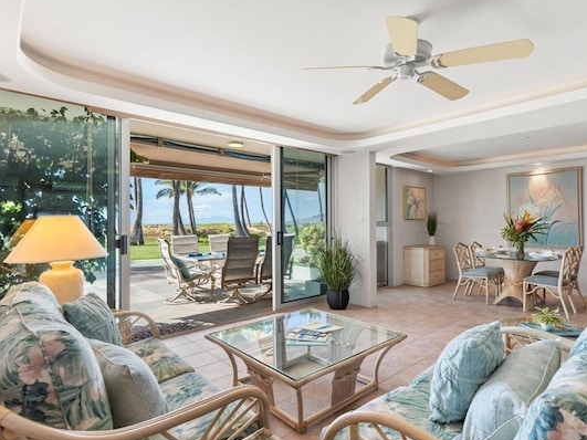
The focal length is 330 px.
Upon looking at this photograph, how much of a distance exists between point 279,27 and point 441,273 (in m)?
5.73

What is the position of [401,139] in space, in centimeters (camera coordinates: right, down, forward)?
(138, -101, 414)

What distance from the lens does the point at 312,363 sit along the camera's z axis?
2068 millimetres

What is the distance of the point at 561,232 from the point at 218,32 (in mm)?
6093

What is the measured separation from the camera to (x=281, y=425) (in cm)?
209

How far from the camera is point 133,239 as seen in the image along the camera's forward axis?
8.86 metres

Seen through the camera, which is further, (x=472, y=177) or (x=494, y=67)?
(x=472, y=177)

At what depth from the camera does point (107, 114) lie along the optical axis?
335 cm

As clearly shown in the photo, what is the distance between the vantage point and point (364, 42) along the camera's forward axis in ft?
7.57

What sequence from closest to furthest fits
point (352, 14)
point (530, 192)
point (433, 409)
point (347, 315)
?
1. point (433, 409)
2. point (352, 14)
3. point (347, 315)
4. point (530, 192)

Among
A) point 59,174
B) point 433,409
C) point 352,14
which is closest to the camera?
point 433,409

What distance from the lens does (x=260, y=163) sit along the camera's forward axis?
272 inches

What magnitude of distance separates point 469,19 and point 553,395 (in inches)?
84.7

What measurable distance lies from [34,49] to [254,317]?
3.36 m

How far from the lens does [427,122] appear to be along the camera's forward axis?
383 centimetres

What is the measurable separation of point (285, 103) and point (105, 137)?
1.79 metres

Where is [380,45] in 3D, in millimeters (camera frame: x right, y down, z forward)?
(626, -1238, 2346)

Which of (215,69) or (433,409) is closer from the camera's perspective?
(433,409)

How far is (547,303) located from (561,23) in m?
4.33

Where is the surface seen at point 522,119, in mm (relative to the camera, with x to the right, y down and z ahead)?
(2342, -1021, 3260)

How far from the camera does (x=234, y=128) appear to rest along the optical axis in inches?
148

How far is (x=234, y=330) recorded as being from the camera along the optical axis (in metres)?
2.61

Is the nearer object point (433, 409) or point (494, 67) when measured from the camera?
point (433, 409)
